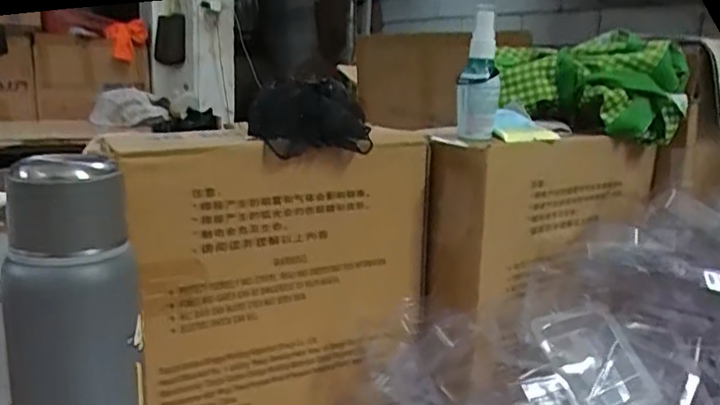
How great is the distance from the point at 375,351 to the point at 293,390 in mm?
87

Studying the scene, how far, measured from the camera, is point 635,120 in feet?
2.091

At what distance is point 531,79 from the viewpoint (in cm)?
68.0

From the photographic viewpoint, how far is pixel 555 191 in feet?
1.967

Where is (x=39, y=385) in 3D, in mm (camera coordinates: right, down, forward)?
(-215, 123, 412)

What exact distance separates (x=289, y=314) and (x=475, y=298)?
6.71 inches

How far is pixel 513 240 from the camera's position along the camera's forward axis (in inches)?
22.83

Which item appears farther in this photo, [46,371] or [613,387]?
[613,387]

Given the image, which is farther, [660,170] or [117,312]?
[660,170]

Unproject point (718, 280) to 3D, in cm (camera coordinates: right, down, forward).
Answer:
(34.7, 7.5, 59.1)

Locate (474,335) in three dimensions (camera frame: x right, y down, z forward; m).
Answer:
(0.108, 0.125, 0.575)

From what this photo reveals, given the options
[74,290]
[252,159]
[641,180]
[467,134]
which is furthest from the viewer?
[641,180]

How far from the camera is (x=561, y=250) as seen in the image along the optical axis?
2.086ft

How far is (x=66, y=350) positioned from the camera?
39.4 cm

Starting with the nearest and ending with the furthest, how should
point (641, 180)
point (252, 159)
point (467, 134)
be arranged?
point (252, 159) < point (467, 134) < point (641, 180)

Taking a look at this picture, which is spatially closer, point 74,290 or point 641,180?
point 74,290

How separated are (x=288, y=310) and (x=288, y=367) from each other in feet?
0.184

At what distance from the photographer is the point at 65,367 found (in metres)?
0.403

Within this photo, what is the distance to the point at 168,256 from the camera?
476 millimetres

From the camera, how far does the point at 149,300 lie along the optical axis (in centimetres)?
48.0

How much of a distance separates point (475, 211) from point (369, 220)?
9.7 centimetres

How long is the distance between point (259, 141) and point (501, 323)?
0.286m
